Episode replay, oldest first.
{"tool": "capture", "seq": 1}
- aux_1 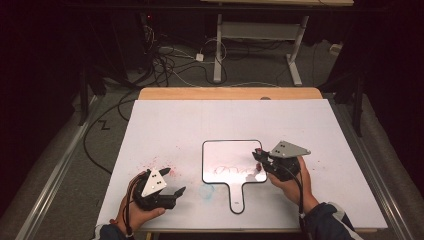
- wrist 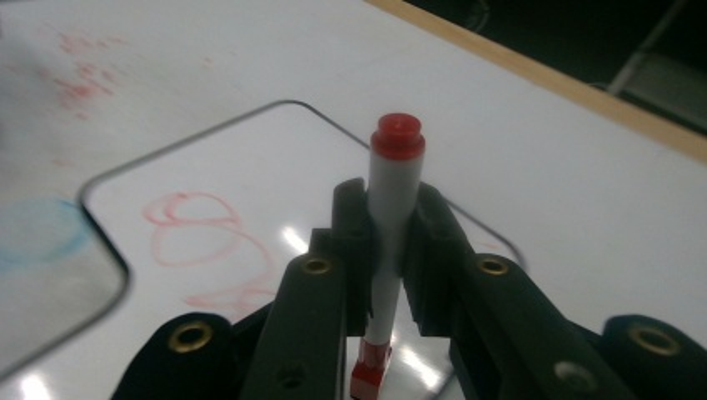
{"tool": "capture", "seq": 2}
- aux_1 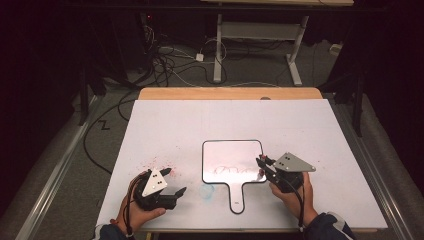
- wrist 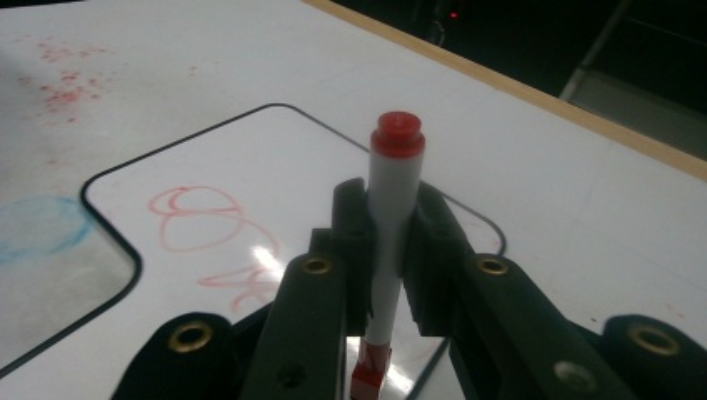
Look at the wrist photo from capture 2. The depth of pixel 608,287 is 8.4 inches.
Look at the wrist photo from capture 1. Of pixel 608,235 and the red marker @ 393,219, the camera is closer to the red marker @ 393,219.
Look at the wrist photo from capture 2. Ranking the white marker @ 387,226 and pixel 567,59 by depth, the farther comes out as pixel 567,59.
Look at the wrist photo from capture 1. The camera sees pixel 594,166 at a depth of 10.8 inches.
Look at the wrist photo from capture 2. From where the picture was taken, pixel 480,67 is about 18.9 inches away.
